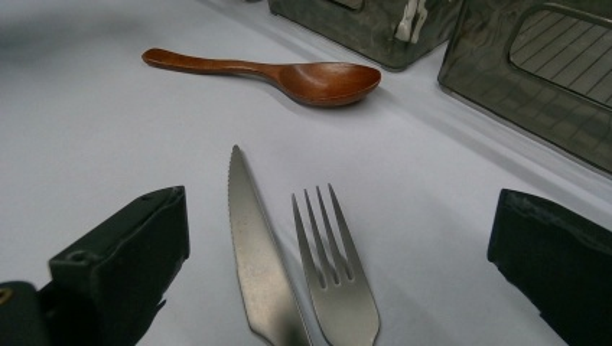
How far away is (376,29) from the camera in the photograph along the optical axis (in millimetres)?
205

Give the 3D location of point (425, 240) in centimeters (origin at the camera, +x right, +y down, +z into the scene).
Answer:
(5.2, 2.9, 13.8)

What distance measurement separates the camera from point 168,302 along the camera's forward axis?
127 mm

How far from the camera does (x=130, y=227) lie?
0.06m

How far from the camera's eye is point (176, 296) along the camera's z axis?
12.9 cm

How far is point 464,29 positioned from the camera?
0.17 m

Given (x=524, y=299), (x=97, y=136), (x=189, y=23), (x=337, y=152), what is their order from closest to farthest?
1. (x=524, y=299)
2. (x=337, y=152)
3. (x=97, y=136)
4. (x=189, y=23)

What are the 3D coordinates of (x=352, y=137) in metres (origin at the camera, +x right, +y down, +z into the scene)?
(0.027, -0.020, 0.180)

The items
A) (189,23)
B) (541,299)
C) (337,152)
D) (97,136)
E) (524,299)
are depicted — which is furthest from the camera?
(189,23)

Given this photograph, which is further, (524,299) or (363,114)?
(363,114)

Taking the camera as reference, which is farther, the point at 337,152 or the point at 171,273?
the point at 337,152

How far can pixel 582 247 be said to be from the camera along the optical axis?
0.06 metres

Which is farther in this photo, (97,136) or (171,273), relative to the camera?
(97,136)

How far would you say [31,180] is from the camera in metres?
0.18

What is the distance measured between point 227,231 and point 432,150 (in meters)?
0.12

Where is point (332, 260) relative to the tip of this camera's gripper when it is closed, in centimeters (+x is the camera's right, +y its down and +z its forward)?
(0.3, 3.1, 2.3)

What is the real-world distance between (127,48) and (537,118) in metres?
0.30

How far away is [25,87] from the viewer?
0.781ft

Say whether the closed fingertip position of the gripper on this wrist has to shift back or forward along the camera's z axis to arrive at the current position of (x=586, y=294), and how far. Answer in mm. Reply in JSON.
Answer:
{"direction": "back", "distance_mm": 52}

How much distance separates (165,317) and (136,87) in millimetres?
172

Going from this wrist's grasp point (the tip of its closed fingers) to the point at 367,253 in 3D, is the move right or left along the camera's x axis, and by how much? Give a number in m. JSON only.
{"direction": "right", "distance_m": 0.018}

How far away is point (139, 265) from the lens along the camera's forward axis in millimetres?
61

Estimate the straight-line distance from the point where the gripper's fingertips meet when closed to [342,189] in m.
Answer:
0.05

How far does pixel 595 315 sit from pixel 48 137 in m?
0.27

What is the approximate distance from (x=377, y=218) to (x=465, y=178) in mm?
52

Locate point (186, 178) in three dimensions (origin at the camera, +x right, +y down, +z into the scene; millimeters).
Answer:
(-64, 3, 169)

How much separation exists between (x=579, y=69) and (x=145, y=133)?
0.28m
